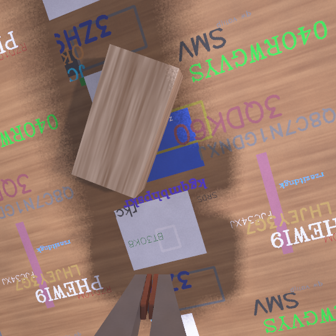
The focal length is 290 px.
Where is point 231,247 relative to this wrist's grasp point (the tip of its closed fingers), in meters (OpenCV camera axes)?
(0.052, 0.003, 0.065)

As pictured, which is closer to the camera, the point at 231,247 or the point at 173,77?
the point at 173,77

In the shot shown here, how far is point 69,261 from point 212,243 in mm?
107

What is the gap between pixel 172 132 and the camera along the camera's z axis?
0.193 metres

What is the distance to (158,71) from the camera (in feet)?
0.527

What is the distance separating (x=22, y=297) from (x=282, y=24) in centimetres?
27.0

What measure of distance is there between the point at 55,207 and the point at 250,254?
0.473 feet

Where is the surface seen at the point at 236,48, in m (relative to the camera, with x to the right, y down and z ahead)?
(0.043, -0.075, 0.180)

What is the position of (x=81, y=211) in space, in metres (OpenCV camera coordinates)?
(-0.063, 0.032, 0.211)

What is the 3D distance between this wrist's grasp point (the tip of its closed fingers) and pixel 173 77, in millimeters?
106

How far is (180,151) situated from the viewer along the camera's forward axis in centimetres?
19.4

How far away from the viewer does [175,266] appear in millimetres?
207

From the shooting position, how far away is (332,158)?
182 millimetres

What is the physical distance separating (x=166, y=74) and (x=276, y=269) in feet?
0.486

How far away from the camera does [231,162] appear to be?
0.191m

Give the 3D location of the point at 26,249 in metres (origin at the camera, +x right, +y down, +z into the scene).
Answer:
(-0.108, 0.063, 0.221)

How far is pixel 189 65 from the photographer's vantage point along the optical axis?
0.186m

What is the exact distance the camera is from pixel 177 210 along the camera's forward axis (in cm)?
20.1

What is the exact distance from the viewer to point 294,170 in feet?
0.611

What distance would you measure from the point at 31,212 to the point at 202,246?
0.129 m

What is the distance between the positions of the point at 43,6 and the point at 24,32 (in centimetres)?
2.1
